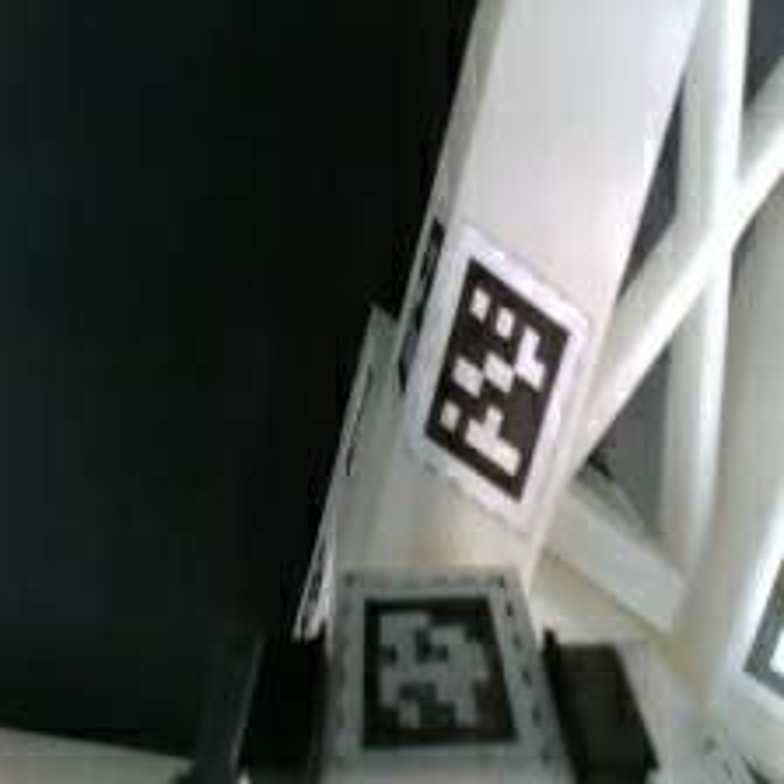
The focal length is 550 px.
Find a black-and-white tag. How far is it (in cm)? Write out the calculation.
Pixel: (495, 376)
Opposite edges: (425, 358), (566, 398)
Size in the image = √((566 − 425)² + (398 − 358)²) = 147 px
Physical size ≈ 2.5 cm
Depth = focal length × physical size / size in the image = 550 × 2.5 / 147 = 9.4 cm
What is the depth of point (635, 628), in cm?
11.1
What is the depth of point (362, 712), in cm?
6.9
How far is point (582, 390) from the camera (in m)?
0.10
